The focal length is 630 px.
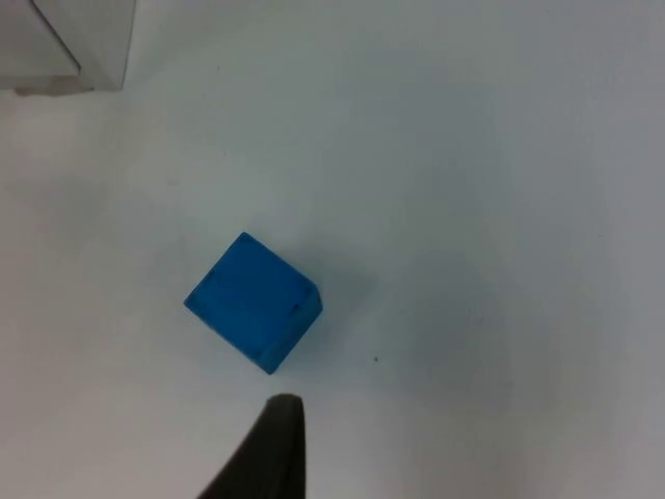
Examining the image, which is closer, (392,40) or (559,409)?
(559,409)

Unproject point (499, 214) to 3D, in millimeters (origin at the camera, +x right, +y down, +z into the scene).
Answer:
(102, -32, 385)

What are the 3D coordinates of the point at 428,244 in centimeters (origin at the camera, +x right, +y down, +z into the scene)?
(5.9, -1.4, 38.2)

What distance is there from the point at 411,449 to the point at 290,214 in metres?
0.157

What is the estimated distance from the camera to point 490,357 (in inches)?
14.10

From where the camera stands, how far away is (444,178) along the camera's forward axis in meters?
0.396

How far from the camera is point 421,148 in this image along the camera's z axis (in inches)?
15.87

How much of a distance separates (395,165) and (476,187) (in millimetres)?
52

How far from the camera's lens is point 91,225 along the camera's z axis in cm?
40.2

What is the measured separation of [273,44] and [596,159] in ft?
0.737

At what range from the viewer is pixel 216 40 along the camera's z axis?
44.0 cm

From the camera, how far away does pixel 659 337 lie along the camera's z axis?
1.165 ft

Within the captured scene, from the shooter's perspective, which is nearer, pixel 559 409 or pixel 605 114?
pixel 559 409

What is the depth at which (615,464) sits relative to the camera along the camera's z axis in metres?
0.336

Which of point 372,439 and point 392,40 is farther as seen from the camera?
point 392,40

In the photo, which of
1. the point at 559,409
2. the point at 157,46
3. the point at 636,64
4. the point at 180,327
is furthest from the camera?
the point at 157,46

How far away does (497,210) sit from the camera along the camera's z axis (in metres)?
0.386

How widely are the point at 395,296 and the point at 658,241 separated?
0.512ft

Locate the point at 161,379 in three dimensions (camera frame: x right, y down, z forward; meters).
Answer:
(-0.098, 0.065, 0.367)

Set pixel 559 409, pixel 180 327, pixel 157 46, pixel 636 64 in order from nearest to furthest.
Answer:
pixel 559 409, pixel 180 327, pixel 636 64, pixel 157 46

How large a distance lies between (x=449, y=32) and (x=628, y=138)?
13.5 centimetres

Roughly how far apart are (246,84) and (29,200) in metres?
0.159

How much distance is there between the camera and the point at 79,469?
35.4cm
